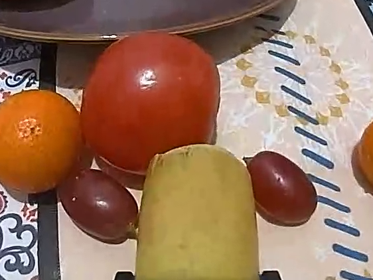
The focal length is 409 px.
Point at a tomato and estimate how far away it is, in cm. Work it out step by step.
Location: (150, 100)
Edge pixels: (85, 140), (213, 61)
Size in pixels = sqrt((213 - 85)^2 + (140 - 61)^2) = 150 px
Physical size ≈ 4.8 cm
Depth = focal length * physical size / size in pixels = 409 * 4.8 / 150 = 13.1 cm
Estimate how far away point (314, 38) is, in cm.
18.5
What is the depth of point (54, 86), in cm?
16.0
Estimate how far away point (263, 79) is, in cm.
16.7
